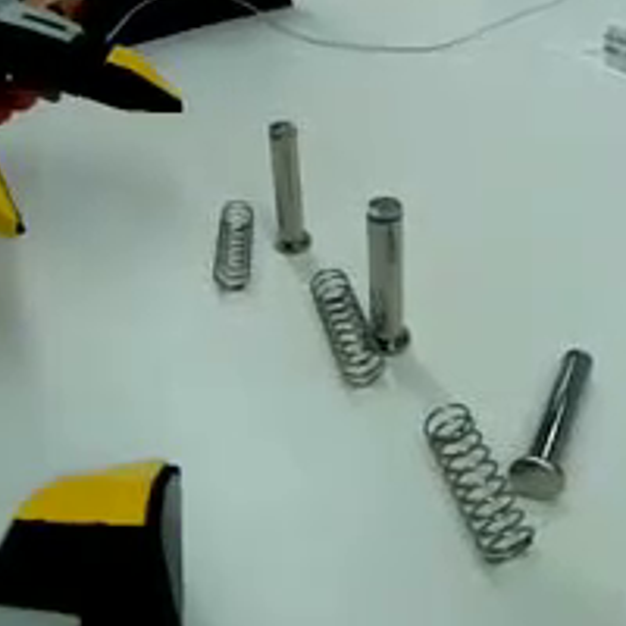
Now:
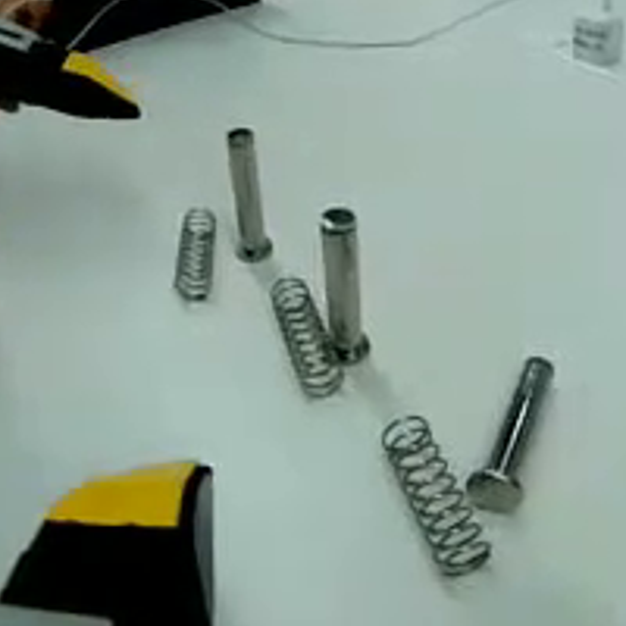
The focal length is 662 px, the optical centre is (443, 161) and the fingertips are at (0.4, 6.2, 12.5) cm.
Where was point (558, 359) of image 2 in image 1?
[597, 353]
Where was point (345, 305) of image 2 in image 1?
[388, 296]
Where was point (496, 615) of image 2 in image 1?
[530, 604]
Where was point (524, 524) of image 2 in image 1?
[565, 512]
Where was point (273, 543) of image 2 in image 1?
[306, 532]
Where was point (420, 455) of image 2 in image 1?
[463, 442]
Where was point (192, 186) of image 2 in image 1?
[230, 179]
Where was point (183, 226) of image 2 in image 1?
[220, 218]
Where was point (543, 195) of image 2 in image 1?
[577, 196]
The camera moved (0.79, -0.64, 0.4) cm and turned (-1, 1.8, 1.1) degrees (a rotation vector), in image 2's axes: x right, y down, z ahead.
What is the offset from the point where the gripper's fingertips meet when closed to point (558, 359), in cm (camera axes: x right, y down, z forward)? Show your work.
Same point in image 1: (597, 353)
Lens distortion: small
Corrected for the turn = (597, 353) rotated by (1, -1.8, -1.1) degrees = (578, 337)
Shift in y = 337 - 359 = -22 px
Pixels from centre = 337 - 161 = 176 px
Depth = (focal length * move down - pixels from centre * move ahead) / shift = (662 * (-0.64) - 176 * 0.4) / (-22) = (-423.68 - 70.4) / (-22) = -494.08 / (-22) = 22.5 cm
Right of the camera ~ 4.1 cm
Down from the camera ~ 7.0 cm
From the fingertips = (right, down, depth) - fingertips = (4.1, 7.0, 22.5) - (0.4, 6.2, 12.5) = (3.7, 0.8, 10.0) cm
Between the fingers? no
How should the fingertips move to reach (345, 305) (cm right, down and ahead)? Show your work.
Same point in image 1: (388, 296)
Lens distortion: small
Corrected for the turn = (388, 296) rotated by (1, -1.8, -1.1) degrees = (370, 286)
Shift in x = 370 - 345 = 25 px
Pixels from centre = 370 - 443 = -73 px
Depth = (focal length * move right - pixels from centre * move ahead) / shift = (662 * 0.79 - (-73) * 0.4) / 25 = (522.98 - (-29.2)) / 25 = 552.18 / 25 = 22.1 cm
Right of the camera = (x - centre x) * depth / focal length = (345 - 443) * 22.1 / 662 = -3.3 cm
Down from the camera = (y - centre y) * depth / focal length = (305 - 161) * 22.1 / 662 = 4.8 cm
From the fingertips = (right, down, depth) - fingertips = (-3.3, 4.8, 22.1) - (0.4, 6.2, 12.5) = (-3.7, -1.4, 9.6) cm
Between the fingers? no
